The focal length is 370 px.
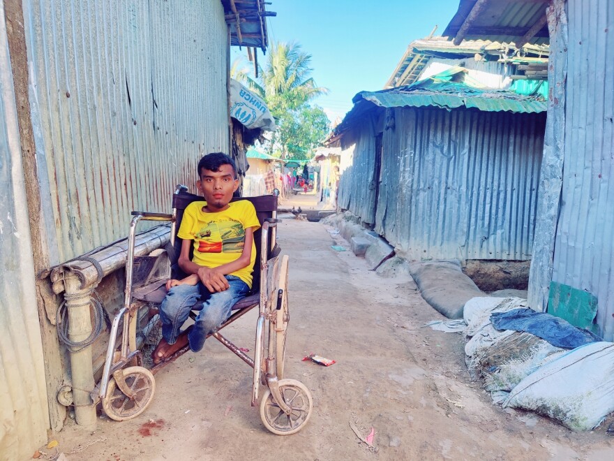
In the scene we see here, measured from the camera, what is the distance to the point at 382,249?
730cm

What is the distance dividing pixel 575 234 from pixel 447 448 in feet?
7.06

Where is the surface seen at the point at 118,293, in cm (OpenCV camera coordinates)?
(-139, 46, 271)

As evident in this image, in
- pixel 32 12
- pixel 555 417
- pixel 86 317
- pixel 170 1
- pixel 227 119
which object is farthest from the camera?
pixel 227 119

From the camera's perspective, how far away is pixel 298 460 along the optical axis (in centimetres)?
195

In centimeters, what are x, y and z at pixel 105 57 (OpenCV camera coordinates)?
(-132, -113, 240)

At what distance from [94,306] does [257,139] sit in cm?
904

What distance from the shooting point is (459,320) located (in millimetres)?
4137

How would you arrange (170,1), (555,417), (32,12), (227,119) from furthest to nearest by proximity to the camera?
(227,119) → (170,1) → (555,417) → (32,12)

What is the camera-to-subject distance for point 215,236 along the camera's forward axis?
2.52 metres

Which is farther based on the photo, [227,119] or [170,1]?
[227,119]

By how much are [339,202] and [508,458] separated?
460 inches

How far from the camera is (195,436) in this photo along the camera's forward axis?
2111mm

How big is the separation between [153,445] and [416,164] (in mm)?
5632

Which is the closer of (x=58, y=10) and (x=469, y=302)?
(x=58, y=10)

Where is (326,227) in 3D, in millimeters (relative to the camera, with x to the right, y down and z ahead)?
(665, -109, 12727)

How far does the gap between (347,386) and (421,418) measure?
564 millimetres

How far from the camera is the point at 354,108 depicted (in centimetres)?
703

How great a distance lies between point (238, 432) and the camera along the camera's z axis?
2158mm

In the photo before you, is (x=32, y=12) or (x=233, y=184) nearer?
(x=32, y=12)

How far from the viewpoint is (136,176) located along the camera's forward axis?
297cm

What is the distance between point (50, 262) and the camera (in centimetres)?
183

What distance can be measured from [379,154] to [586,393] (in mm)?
6578
